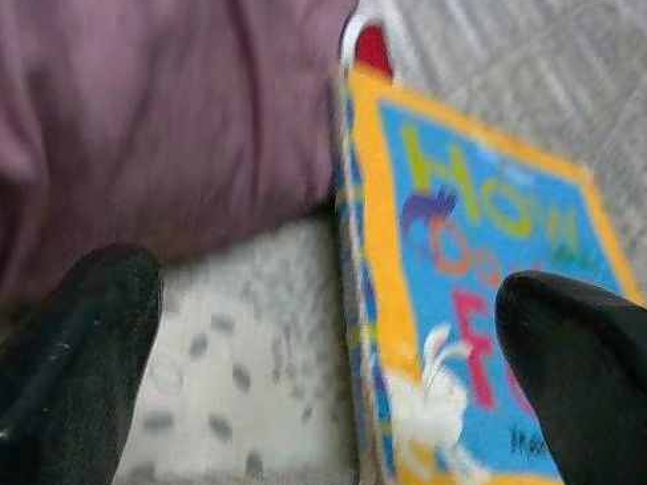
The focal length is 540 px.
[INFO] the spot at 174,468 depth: 139 mm
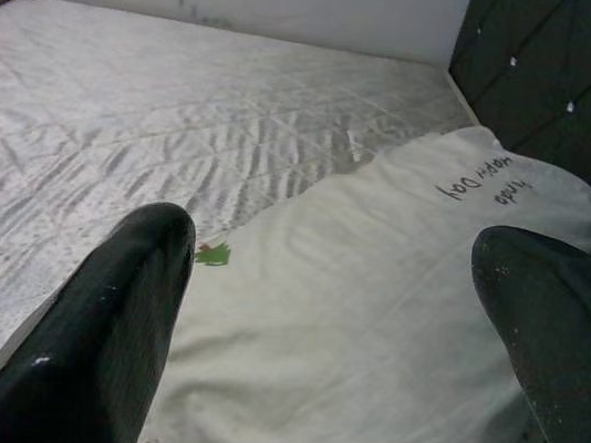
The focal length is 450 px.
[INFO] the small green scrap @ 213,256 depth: 437 mm
